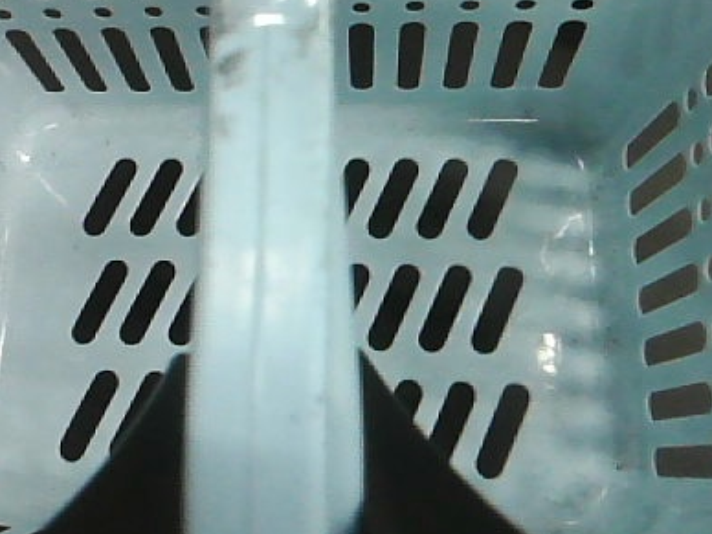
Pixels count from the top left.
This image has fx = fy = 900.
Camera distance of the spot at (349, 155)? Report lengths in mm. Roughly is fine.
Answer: 341 mm
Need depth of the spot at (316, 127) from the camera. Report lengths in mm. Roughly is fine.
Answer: 90 mm
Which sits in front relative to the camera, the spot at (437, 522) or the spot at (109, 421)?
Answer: the spot at (437, 522)
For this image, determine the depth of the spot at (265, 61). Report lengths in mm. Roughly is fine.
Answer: 92 mm
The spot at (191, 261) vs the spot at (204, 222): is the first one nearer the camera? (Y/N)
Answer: N
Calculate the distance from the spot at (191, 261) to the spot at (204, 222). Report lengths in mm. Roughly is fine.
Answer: 252 mm
